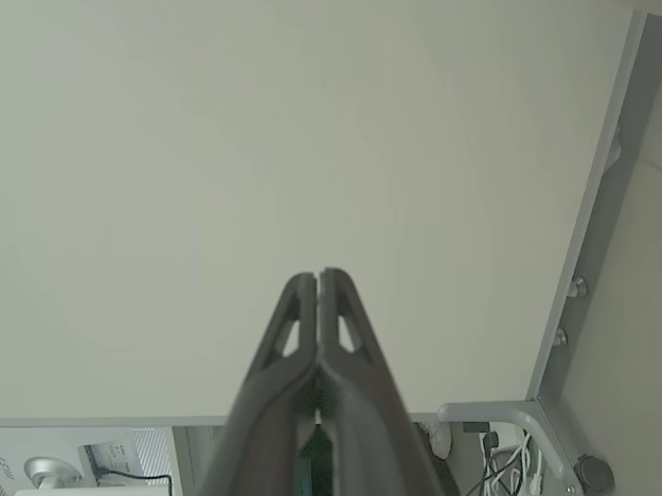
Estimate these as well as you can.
Calculate the distance from the spot at <161, 1> to the spot at <488, 336>.
Options: 10.0 centimeters | 37.8 centimeters | 19.5 centimeters | 73.4 centimeters
Answer: 73.4 centimeters
Camera-wise, the spot at <161, 1> or the spot at <351, 228>, which is closer?
Options: the spot at <351, 228> | the spot at <161, 1>
Answer: the spot at <161, 1>
Between the spot at <604, 32> and the spot at <159, 418>, how much farther out is the latter?
Options: 18.5 centimeters | 26.2 centimeters
Answer: 26.2 centimeters
What's the z-distance of the spot at <488, 336> from the camera?
Options: 51.2 centimeters | 92.3 centimeters
Answer: 92.3 centimeters
Please report the distance between the lens and the spot at <283, 147>.
Options: 73.5 centimeters | 148.0 centimeters
Answer: 73.5 centimeters
Tell me the distance from the viewpoint to the spot at <621, 368>.
Options: 170.5 centimeters | 344.0 centimeters | 84.5 centimeters
Answer: 84.5 centimeters
